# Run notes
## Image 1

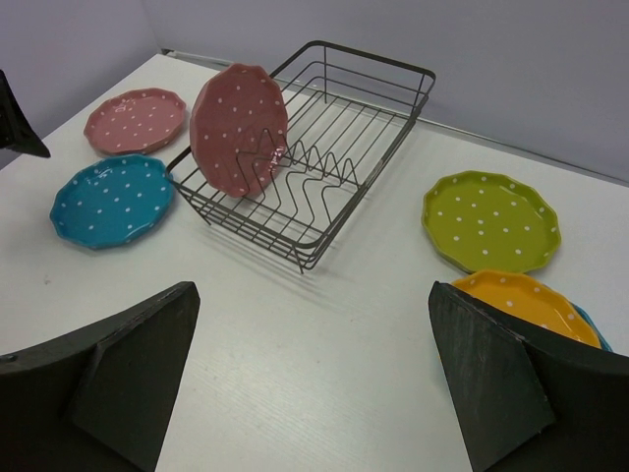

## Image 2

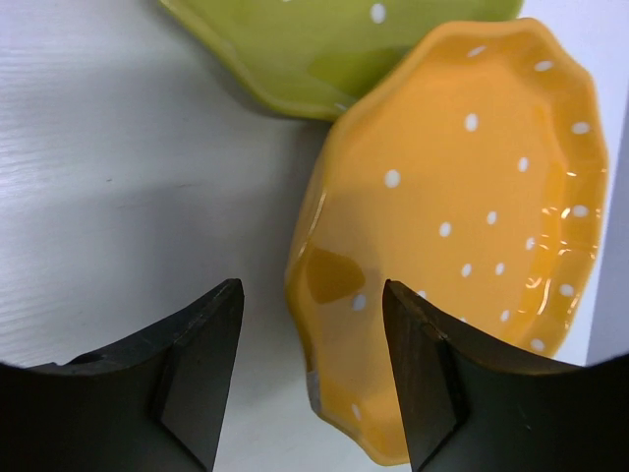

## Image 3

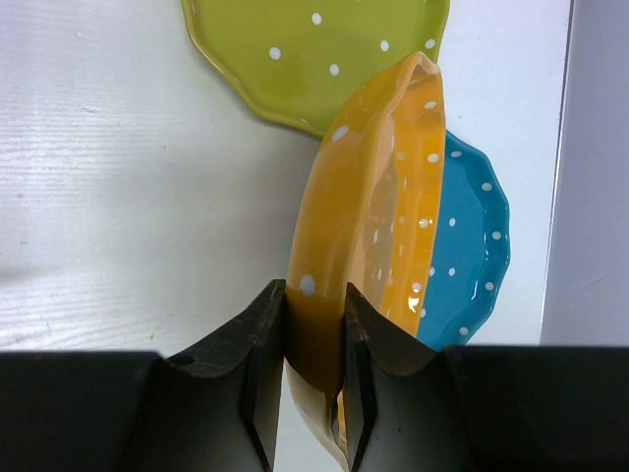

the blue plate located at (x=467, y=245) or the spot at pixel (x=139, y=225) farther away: the blue plate located at (x=467, y=245)
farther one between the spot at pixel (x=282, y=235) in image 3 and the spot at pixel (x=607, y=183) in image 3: the spot at pixel (x=607, y=183) in image 3
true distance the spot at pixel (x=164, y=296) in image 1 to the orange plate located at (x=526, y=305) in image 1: 0.47 metres
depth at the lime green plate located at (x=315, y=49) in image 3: 0.26 metres
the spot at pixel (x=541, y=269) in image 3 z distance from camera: 0.40 metres
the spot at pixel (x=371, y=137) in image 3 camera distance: 0.13 metres
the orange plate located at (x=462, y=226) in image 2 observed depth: 0.18 metres
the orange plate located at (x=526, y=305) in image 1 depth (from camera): 0.47 metres
